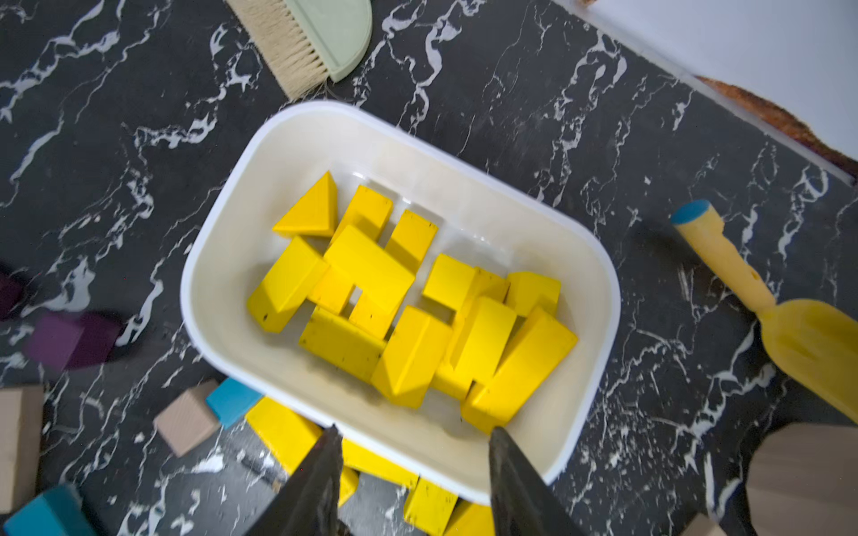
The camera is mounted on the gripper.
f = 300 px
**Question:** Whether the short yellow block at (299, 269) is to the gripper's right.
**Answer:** no

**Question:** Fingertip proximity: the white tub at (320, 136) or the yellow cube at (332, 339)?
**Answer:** It would be the yellow cube.

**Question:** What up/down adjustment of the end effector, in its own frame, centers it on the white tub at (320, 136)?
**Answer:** Go 7.4 cm up.

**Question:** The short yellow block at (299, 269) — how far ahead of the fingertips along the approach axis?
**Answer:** I'd say 12.8 cm.

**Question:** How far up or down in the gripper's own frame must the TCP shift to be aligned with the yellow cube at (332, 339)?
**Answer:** Go 5.1 cm down.

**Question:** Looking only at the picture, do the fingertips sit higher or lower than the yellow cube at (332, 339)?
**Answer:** In the picture, the fingertips appear lower than the yellow cube at (332, 339).

